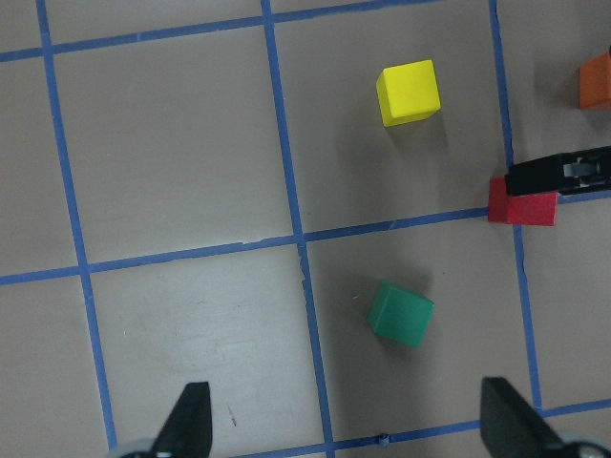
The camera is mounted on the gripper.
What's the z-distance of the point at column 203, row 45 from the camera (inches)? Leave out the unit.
18.8

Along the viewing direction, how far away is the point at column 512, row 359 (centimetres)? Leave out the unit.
49.9

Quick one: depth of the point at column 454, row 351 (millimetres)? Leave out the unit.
498

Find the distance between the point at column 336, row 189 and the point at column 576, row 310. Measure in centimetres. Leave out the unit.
30.3

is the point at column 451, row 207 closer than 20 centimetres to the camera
nope

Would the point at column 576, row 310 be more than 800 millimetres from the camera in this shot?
nope

